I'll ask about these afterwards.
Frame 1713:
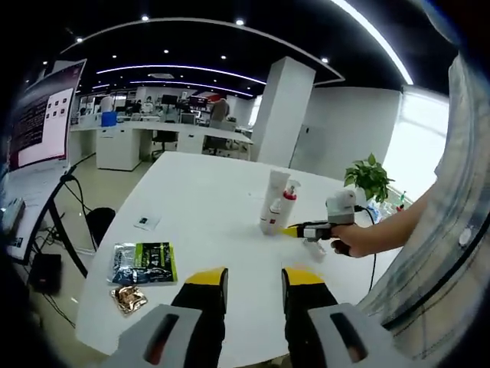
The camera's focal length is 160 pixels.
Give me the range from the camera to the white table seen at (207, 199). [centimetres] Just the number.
57.5

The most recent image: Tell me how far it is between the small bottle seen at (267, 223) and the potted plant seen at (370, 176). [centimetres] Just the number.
84.7

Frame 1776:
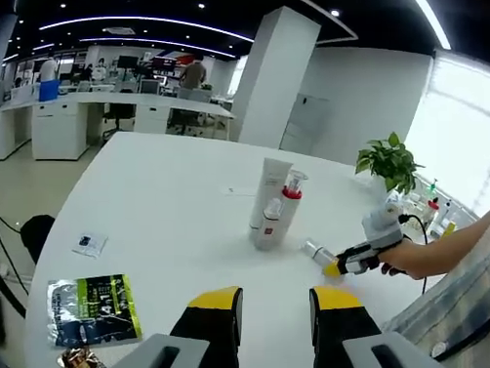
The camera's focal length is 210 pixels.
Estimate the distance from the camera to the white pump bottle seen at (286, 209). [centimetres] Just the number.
40.4

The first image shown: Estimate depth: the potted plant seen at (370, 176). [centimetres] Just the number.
85.1

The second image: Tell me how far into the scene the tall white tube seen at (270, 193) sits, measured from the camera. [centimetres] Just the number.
39.8

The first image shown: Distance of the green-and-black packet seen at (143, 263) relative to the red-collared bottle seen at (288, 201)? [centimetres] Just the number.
40.8

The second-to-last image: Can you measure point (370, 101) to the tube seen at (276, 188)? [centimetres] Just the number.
296.8

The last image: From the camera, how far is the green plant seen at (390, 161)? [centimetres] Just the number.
85.3

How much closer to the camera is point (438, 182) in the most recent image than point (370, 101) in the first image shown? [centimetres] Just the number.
43.0

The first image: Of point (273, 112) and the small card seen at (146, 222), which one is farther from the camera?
point (273, 112)

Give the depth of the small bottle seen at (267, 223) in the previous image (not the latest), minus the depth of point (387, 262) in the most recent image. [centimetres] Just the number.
19.2

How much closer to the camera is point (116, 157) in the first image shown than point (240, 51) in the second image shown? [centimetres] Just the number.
314.3

